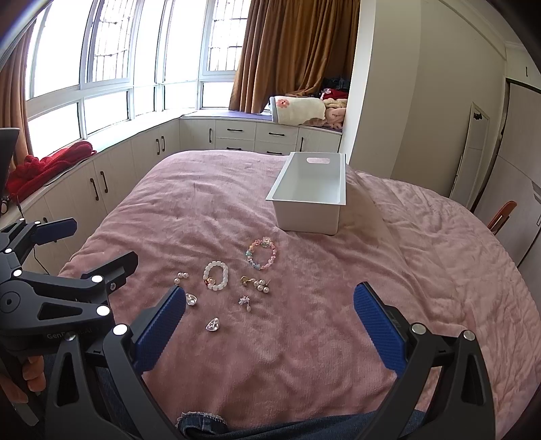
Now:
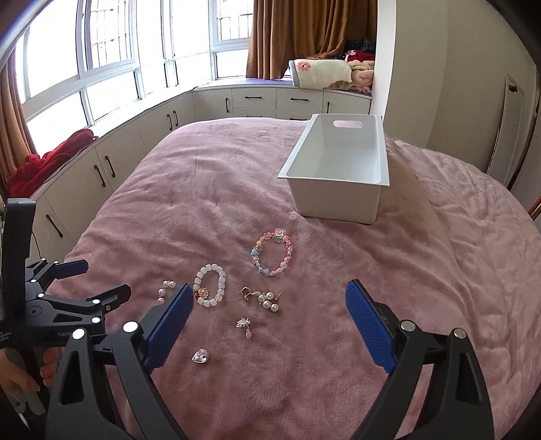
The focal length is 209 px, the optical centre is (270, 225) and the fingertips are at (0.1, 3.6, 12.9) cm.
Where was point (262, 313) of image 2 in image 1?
[257, 294]
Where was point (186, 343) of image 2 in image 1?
[199, 317]
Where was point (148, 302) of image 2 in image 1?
[164, 289]
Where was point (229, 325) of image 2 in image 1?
[232, 303]
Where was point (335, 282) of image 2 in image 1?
[309, 272]
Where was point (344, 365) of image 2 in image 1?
[321, 325]
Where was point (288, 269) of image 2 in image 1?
[274, 264]
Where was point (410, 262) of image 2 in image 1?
[364, 258]
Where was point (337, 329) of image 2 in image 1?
[313, 301]
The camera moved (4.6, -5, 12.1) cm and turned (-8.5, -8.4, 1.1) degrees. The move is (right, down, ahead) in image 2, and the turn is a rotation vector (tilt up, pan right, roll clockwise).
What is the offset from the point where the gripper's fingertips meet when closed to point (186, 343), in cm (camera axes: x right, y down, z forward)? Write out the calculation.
Same point in image 1: (199, 317)
Lens distortion: too large to triangulate
Depth by eye ≈ 23.4 cm
Right of the camera ≈ -11.4 cm
Down from the camera ≈ 16.1 cm
From the fingertips = (right, down, depth) - fingertips = (-11.4, 16.1, 23.4) - (0.1, 3.6, 12.9) = (-11.5, 12.5, 10.5) cm
Would the fingertips close on that exact spot? no
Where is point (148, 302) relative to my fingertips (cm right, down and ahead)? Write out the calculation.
Same point in image 1: (164, 289)
Lens distortion: too large to triangulate
Depth by eye ≈ 26.9 cm
Right of the camera ≈ -19.1 cm
Down from the camera ≈ 12.0 cm
From the fingertips = (right, down, depth) - fingertips = (-19.1, 12.0, 26.9) - (0.1, 3.6, 12.9) = (-19.2, 8.4, 14.0) cm
Would the fingertips close on that exact spot? no
